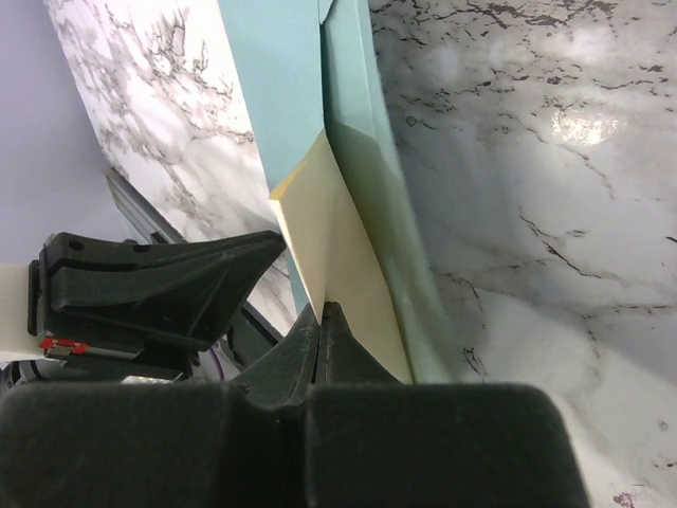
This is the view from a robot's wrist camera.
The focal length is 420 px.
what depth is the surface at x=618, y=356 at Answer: 0.125 m.
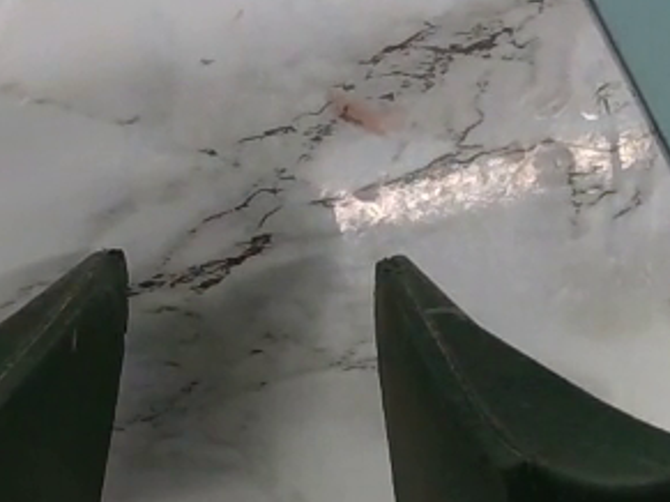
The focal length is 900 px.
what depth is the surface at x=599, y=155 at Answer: 0.178 m.
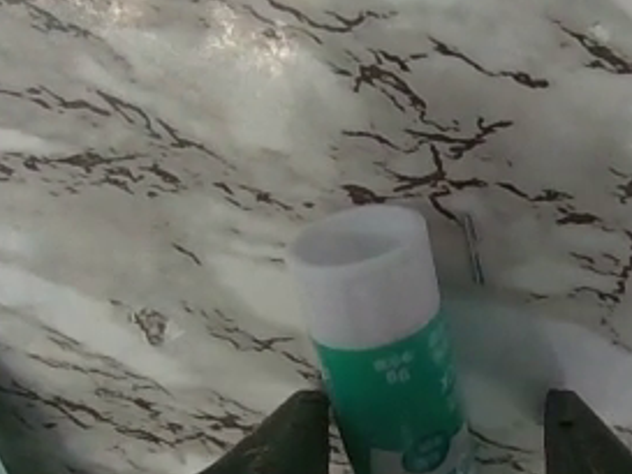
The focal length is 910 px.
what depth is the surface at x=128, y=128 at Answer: 0.136 m.
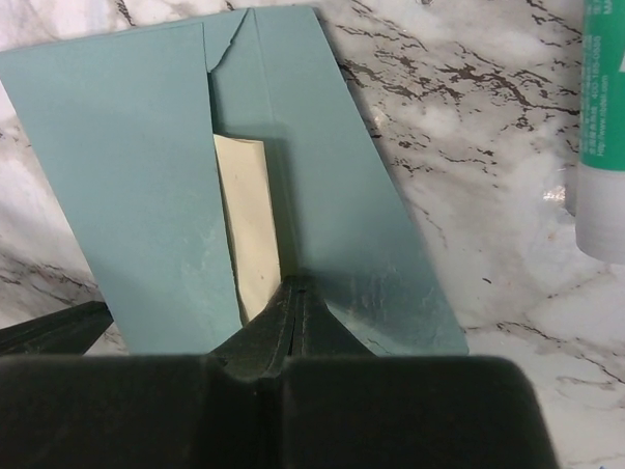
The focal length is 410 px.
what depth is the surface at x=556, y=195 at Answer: 0.105 m.
